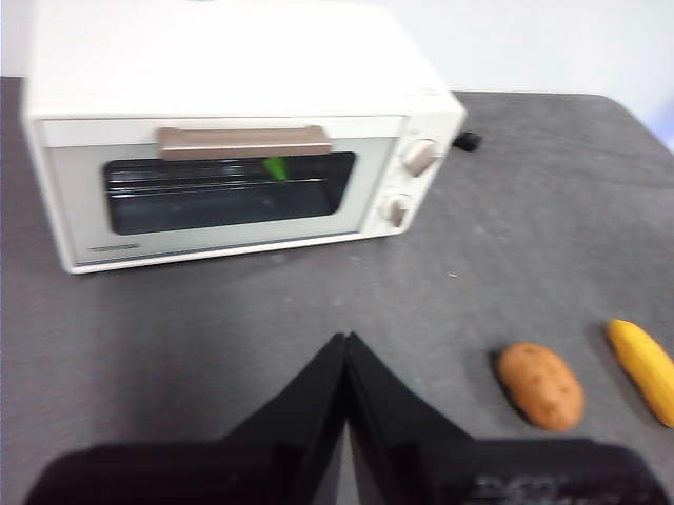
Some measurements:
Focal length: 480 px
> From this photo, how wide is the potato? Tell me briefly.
Maybe 6.1 cm.
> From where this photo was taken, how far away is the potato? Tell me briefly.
About 45.9 cm.
